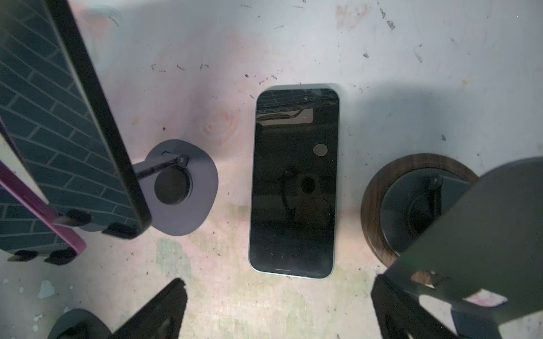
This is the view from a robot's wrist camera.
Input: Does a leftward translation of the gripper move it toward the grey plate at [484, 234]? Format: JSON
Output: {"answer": false}
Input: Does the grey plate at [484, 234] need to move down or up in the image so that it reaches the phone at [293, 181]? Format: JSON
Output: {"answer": "up"}
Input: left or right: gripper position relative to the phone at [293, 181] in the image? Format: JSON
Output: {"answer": "left"}
